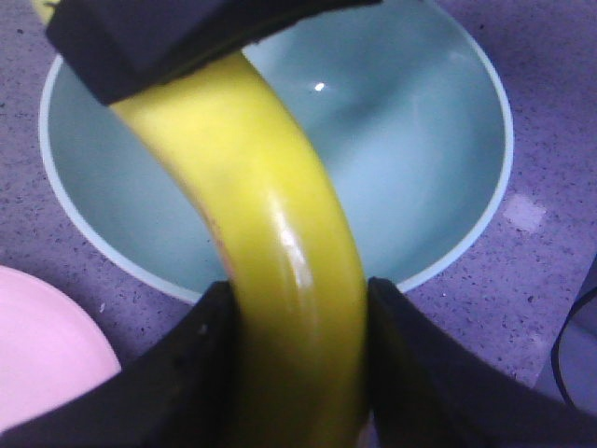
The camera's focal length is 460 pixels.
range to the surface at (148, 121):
103 mm
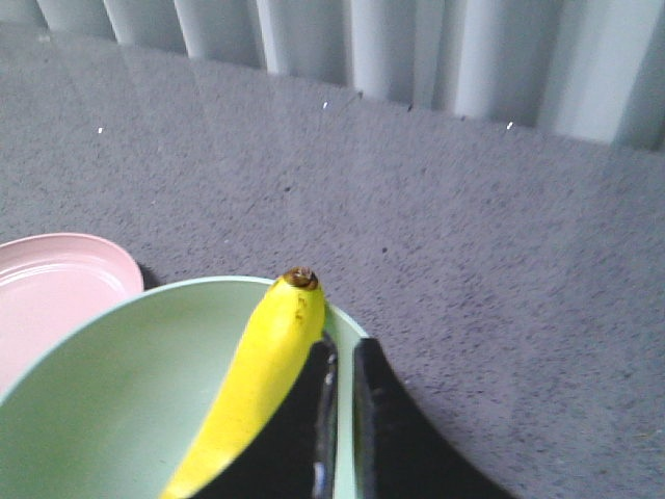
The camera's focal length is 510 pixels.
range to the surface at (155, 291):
285 mm
